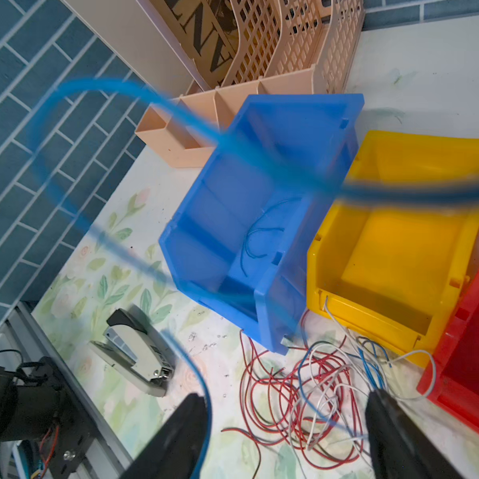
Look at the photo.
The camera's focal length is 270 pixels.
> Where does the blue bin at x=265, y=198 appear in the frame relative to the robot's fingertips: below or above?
The blue bin at x=265, y=198 appears above the robot's fingertips in the frame.
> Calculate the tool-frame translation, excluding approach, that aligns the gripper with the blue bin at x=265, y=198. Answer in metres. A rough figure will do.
Go 0.02 m to the left and 0.03 m down.
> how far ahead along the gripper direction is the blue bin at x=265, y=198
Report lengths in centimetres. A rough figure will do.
Roughly 32 cm.
